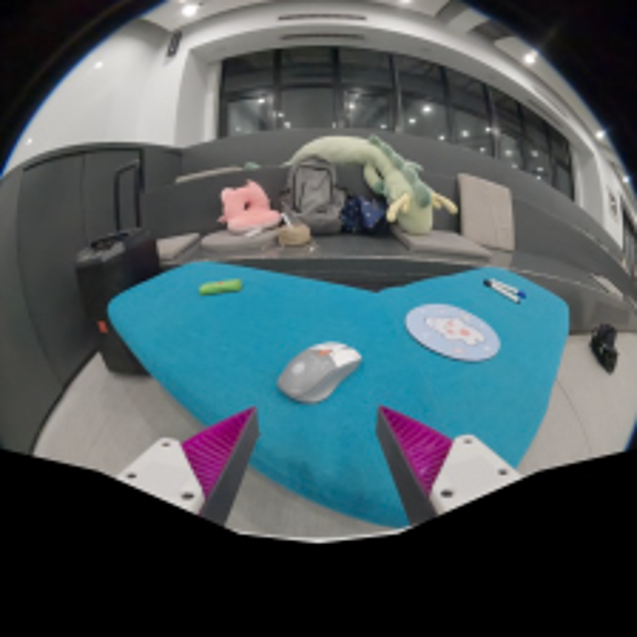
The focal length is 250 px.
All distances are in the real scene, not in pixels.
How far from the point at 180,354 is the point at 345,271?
68.3 cm

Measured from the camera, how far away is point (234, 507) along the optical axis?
496 mm

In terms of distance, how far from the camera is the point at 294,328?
1.488 feet

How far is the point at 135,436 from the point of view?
607 mm

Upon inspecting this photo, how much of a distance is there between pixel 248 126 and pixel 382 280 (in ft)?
8.499

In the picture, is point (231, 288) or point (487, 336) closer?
point (487, 336)

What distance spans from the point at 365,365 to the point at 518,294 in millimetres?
636

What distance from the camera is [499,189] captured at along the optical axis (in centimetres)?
115.5

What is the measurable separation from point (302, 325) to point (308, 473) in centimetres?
28.5

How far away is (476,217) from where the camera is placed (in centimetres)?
124.0

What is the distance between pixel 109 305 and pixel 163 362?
46.0 centimetres

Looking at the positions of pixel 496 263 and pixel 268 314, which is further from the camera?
pixel 496 263

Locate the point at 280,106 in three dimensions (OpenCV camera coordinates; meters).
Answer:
(-0.439, -2.388, 2.007)

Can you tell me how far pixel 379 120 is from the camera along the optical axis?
81.50 inches

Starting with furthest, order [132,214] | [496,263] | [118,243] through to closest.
[132,214] > [496,263] > [118,243]

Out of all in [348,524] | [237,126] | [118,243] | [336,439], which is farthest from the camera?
[237,126]

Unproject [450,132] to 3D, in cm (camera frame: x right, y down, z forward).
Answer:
(161.1, -226.6, 203.6)

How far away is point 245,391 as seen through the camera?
31.5cm

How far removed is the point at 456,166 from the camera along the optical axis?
5.157ft

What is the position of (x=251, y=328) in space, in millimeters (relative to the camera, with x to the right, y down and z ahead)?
(-126, 20, 455)

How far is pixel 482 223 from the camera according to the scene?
1247mm

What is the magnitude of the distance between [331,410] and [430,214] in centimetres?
117.8

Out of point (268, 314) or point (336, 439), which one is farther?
point (268, 314)
